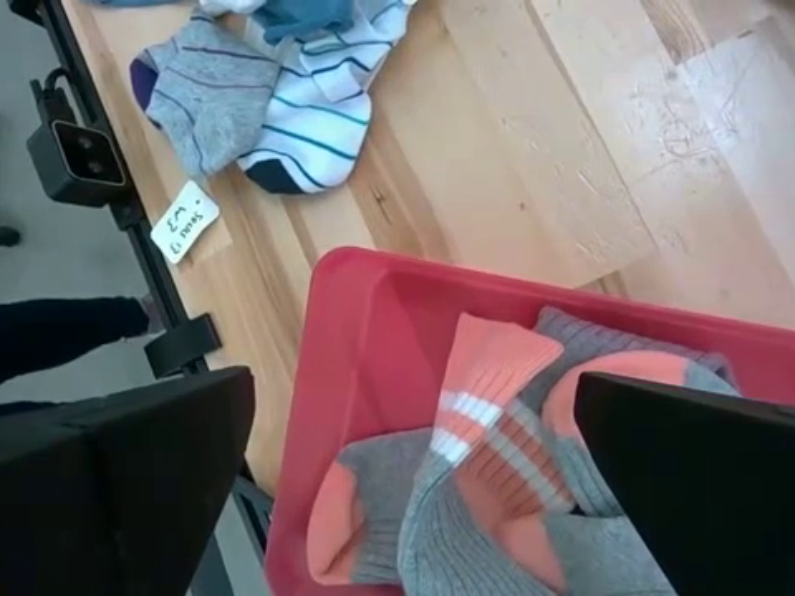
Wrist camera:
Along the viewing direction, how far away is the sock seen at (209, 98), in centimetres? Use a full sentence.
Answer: The sock seen at (209, 98) appears at a camera distance of 32.1 cm.
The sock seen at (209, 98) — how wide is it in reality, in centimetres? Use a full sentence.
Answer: The physical width of the sock seen at (209, 98) comes out to 7.5 cm.
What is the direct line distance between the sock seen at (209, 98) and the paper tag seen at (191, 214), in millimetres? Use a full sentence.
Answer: The vector from the sock seen at (209, 98) to the paper tag seen at (191, 214) has a length of 77 mm.
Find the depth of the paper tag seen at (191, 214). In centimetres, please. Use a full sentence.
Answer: The camera sees the paper tag seen at (191, 214) at a depth of 35.7 cm.
